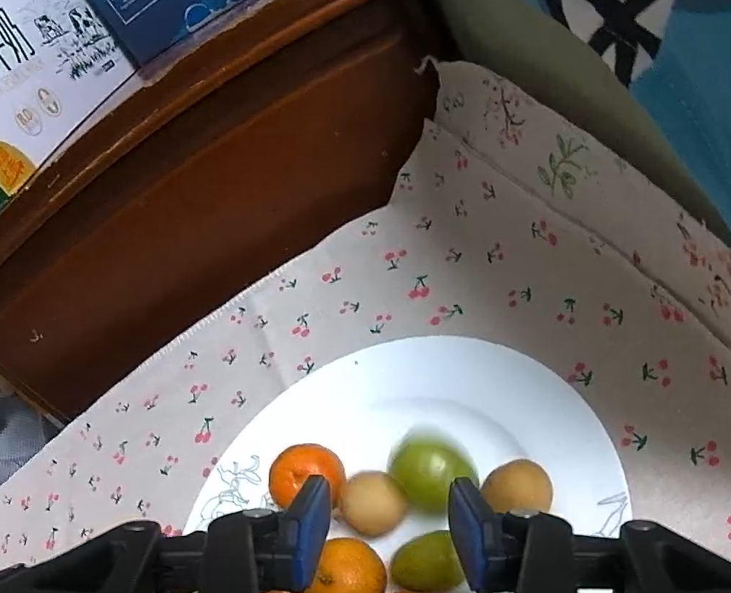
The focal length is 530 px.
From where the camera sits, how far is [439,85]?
32.7cm

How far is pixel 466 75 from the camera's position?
294 millimetres

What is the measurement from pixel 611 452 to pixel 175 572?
0.155 metres

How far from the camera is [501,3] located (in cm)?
22.0

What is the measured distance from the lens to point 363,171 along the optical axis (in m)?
0.376

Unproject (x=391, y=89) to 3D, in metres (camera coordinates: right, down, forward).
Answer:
(0.016, -0.139, 0.343)

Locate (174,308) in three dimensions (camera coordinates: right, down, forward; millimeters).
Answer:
(-152, 7, 412)

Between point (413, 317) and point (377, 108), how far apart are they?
14.9 centimetres

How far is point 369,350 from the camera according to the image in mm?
273

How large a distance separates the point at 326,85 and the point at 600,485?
0.929 ft

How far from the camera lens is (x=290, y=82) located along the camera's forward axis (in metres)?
0.327

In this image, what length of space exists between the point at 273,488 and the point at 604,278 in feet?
0.563

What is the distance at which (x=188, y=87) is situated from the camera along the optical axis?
0.992 feet

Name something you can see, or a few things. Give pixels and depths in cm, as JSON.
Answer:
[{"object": "plate", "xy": [536, 382], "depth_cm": 21.4}]

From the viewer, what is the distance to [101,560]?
73 mm

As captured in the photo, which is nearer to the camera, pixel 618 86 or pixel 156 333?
pixel 618 86

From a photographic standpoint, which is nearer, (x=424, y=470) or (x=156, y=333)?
(x=424, y=470)

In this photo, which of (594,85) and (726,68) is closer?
(726,68)
